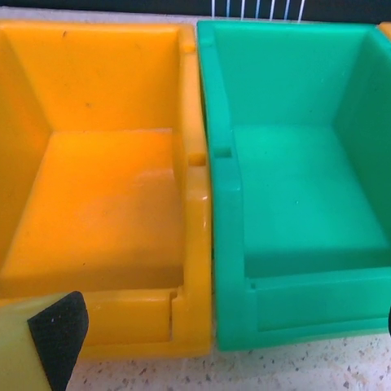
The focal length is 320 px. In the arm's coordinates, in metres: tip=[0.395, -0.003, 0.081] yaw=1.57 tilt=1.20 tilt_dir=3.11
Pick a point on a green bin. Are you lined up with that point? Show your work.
Green bin: pixel (315, 302)
Where the gripper would land if lowered straight down: (230, 353)
Offset right in the image ≈ 0.033 m
Offset up in the image ≈ 0.016 m
Image right, in the arm's axes = (cos(yaw), sin(yaw)) = (cos(1.57), sin(1.57)) = (0.001, 1.000)
Image up, in the arm's axes = (-sin(yaw), cos(yaw)) = (-1.000, 0.001)
Move = offset right · image right + offset up · image up = 0.033 · (0.001, 1.000) + 0.016 · (-1.000, 0.001) = (-0.016, 0.033) m
Goal = tip + move = (0.395, -0.003) + (-0.016, 0.033) = (0.379, 0.030) m
Length of the move = √((-0.016)² + 0.033²) = 0.037 m
Lined up (within 0.02 m)? 0.037 ≥ 0.02, so no
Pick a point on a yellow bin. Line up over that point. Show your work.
Yellow bin: pixel (191, 122)
Where the gripper would land if lowered straight down: (230, 353)
Offset right in the image ≈ -0.021 m
Offset up in the image ≈ 0.080 m
Image right, in the arm's axes = (cos(yaw), sin(yaw)) = (cos(1.57), sin(1.57)) = (0.001, 1.000)
Image up, in the arm's axes = (-sin(yaw), cos(yaw)) = (-1.000, 0.001)
Move = offset right · image right + offset up · image up = -0.021 · (0.001, 1.000) + 0.080 · (-1.000, 0.001) = (-0.080, -0.021) m
Goal = tip + move = (0.395, -0.003) + (-0.080, -0.021) = (0.315, -0.024) m
Length of the move = √((-0.080)² + (-0.021)²) = 0.083 m
Already lined up (within 0.02 m)? 0.083 ≥ 0.02, so no
